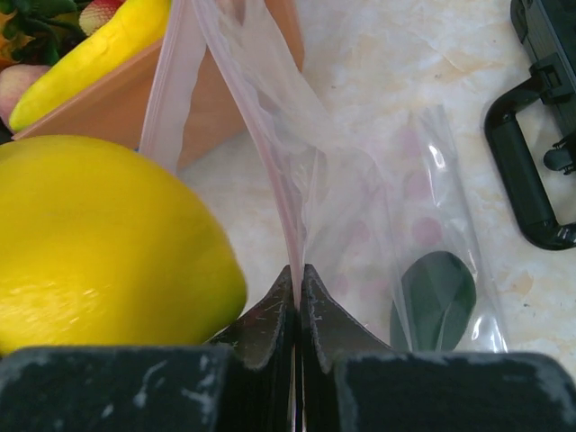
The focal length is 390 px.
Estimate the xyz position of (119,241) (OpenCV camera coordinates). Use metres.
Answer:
(-0.031, 0.005, 0.072)

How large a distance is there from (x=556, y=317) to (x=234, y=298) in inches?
12.24

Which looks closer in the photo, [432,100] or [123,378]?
[123,378]

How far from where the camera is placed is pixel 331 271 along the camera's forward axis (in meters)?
0.335

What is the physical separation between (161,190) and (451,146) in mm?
321

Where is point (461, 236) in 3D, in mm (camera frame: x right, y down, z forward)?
(149, 17, 325)

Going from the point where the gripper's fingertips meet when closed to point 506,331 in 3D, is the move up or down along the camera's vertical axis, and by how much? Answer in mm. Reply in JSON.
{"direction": "down", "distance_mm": 71}

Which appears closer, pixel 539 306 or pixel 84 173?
pixel 84 173

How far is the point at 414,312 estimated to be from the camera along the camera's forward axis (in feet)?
1.029

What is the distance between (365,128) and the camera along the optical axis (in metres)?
0.370

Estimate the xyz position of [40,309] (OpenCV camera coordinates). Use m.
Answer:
(-0.040, 0.015, 0.064)

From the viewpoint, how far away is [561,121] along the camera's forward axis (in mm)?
311

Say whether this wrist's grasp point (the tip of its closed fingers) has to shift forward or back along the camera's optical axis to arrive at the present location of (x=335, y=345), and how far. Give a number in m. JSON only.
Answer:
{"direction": "back", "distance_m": 0.072}

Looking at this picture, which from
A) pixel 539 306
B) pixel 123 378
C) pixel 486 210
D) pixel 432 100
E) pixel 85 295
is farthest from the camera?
pixel 432 100

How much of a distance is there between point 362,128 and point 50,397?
0.365 meters

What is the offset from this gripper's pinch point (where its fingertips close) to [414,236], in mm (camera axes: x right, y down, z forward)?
(105, -4, 183)

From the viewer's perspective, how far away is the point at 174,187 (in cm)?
8.7

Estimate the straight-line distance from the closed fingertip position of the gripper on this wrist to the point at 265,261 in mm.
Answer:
219

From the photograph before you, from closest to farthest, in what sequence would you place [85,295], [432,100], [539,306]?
[85,295] → [539,306] → [432,100]

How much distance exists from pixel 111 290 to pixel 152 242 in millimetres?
12

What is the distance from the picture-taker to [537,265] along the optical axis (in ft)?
1.004

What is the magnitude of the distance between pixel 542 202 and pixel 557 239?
0.102ft

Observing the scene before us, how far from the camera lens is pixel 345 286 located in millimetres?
332

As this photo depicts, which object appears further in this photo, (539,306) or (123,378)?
(539,306)

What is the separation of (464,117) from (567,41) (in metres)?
0.093

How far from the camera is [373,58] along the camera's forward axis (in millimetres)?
386

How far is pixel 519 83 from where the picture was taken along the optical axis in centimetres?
34.4
